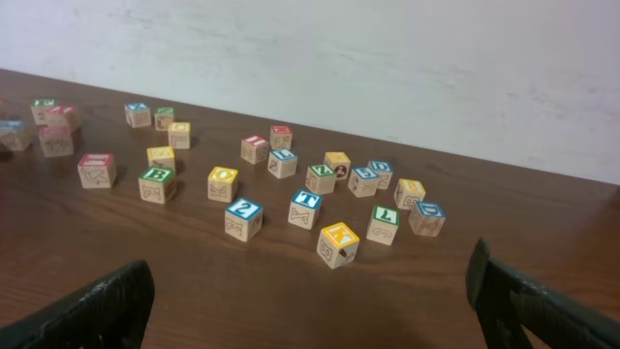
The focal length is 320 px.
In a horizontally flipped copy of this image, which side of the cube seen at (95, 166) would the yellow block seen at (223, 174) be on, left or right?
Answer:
Left.
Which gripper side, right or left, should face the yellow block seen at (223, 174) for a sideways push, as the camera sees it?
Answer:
Left.
